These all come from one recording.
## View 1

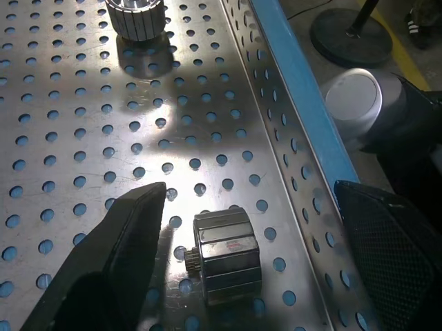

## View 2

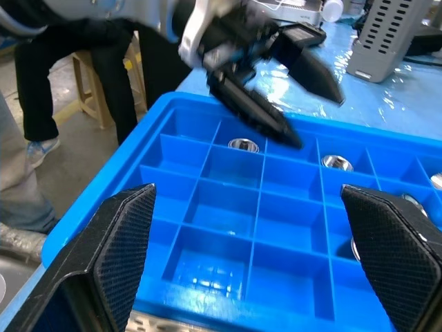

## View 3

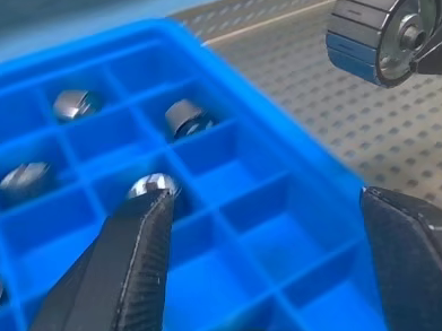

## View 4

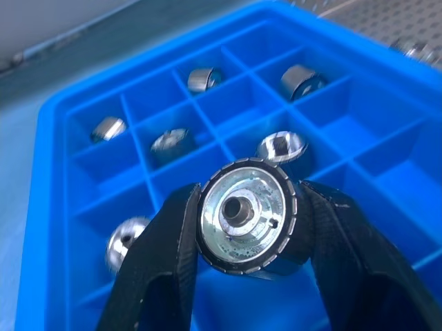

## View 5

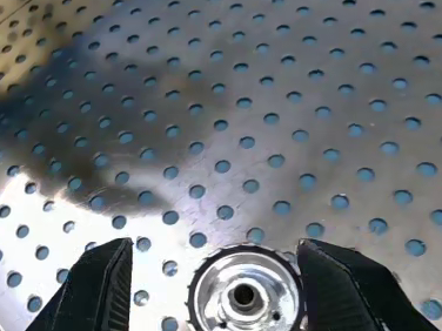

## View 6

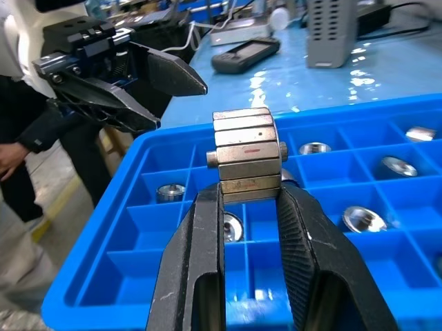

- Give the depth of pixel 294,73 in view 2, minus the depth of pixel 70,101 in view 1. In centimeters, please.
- 7.7 cm
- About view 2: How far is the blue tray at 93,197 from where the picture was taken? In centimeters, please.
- 18.6 cm
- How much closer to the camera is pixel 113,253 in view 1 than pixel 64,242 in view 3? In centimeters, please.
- 19.0 cm
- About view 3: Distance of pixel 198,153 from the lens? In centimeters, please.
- 28.2 cm
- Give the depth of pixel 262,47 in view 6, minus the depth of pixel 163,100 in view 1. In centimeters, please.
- 52.2 cm
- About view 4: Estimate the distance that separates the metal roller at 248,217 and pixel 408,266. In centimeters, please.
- 4.3 cm
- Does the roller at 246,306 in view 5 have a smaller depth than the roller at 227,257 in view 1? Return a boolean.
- false
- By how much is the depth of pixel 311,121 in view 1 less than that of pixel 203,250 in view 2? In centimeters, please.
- 5.0 cm
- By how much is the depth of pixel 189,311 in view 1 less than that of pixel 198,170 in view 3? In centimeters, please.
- 17.0 cm
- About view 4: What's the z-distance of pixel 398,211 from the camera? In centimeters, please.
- 11.9 cm
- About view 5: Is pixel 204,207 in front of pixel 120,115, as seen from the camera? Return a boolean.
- true
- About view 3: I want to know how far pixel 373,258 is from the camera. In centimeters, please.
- 9.7 cm
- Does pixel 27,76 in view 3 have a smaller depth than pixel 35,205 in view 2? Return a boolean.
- true
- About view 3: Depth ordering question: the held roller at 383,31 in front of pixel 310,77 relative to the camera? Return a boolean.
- true
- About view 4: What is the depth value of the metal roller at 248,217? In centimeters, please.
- 8.7 cm
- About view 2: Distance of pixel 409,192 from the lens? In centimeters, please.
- 24.9 cm
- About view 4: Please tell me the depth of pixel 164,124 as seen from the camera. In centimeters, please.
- 21.4 cm
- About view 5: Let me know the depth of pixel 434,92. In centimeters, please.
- 19.2 cm
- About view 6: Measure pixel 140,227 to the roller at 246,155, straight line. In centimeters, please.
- 18.0 cm
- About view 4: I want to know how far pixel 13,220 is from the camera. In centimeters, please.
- 23.7 cm
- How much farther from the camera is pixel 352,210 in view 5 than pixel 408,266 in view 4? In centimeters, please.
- 10.6 cm
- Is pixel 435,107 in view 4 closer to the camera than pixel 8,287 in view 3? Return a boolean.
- true
